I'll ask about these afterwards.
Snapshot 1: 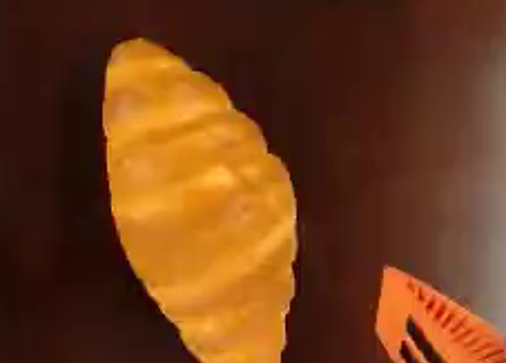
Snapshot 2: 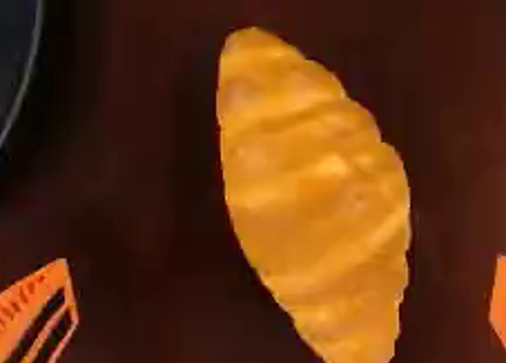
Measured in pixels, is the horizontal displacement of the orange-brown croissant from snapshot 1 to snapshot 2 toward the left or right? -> Right
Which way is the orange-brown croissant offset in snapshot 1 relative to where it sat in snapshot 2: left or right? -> Left
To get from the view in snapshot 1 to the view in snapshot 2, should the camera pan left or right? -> Left
